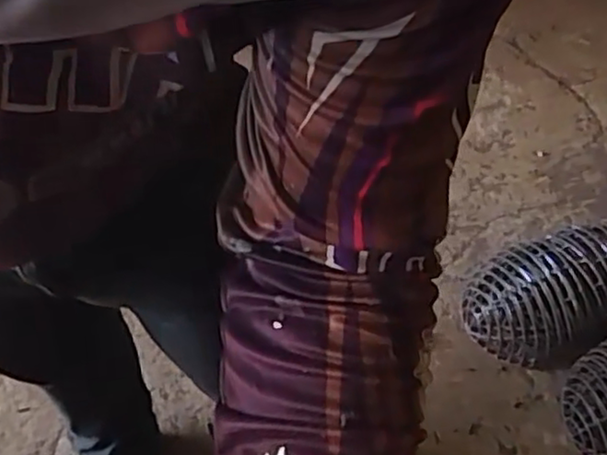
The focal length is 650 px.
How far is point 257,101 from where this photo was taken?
0.901 feet

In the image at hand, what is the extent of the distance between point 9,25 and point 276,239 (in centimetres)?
14.7

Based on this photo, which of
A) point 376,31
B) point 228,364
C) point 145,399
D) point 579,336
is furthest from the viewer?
point 579,336

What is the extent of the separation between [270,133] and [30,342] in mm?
628

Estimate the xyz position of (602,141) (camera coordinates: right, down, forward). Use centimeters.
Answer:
(72.3, -20.8, 150.0)

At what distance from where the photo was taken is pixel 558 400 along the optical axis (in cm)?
115.9

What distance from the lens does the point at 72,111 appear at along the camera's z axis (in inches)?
12.43

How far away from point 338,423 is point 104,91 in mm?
188

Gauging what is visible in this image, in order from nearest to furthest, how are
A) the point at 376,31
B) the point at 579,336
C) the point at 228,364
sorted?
1. the point at 376,31
2. the point at 228,364
3. the point at 579,336

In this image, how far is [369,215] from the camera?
27.2 centimetres

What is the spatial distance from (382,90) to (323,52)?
0.03 meters

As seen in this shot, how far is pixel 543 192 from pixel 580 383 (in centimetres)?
47.0

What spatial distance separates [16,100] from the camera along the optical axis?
30.5 cm

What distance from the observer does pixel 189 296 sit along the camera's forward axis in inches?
21.57

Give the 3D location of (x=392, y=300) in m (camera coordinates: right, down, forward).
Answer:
(0.040, 0.032, 0.289)

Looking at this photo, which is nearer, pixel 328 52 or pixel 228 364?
pixel 328 52

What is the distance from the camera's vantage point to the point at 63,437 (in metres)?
1.15

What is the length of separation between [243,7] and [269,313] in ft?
0.44

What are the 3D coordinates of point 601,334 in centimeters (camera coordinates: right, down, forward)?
(54.0, 19.3, 115.6)

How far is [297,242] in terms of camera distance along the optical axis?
287 millimetres

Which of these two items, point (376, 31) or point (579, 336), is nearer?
point (376, 31)

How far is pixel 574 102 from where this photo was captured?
1.58m
